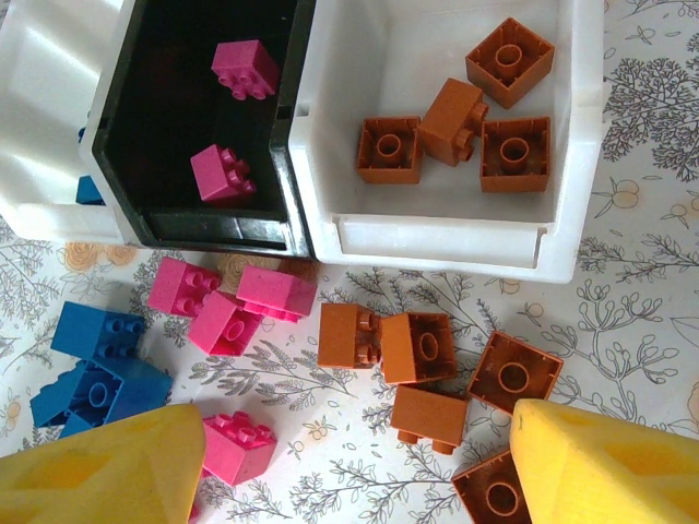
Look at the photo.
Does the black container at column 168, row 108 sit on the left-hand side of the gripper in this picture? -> Yes.
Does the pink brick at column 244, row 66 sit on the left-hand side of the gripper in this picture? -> Yes.
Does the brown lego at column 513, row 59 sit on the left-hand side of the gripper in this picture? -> No.
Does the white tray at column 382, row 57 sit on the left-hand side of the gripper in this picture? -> No.
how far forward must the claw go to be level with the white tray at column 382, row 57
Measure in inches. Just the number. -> 8.9
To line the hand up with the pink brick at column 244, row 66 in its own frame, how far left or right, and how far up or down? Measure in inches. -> left by 2.7; up by 2.8
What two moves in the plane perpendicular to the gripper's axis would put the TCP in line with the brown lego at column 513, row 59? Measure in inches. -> right by 3.4; up by 2.9
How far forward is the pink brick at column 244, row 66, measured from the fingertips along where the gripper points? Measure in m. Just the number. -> 0.225
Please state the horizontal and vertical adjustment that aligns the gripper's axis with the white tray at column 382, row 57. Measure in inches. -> right by 0.8; up by 3.0
